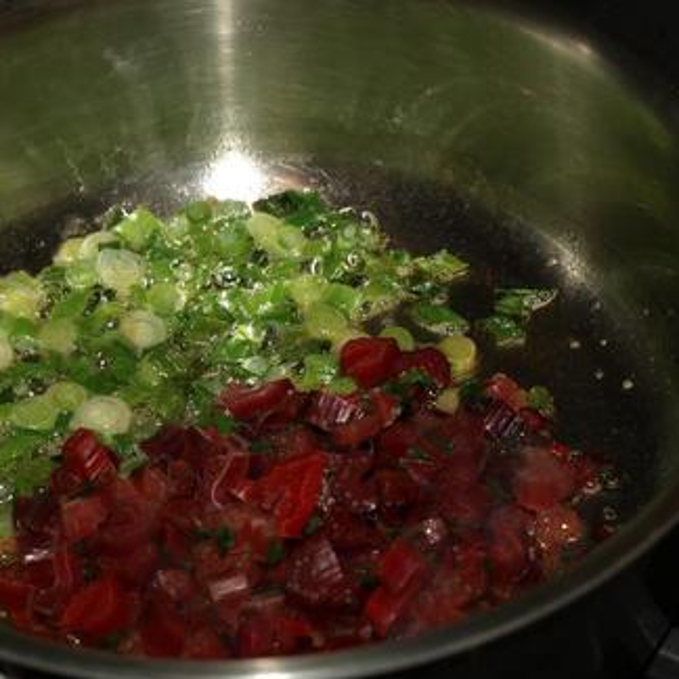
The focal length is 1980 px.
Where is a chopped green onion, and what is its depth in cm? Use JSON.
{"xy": [522, 302], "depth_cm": 48.2}
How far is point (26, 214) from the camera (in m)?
0.510
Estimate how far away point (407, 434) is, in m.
0.431
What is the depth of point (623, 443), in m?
0.451
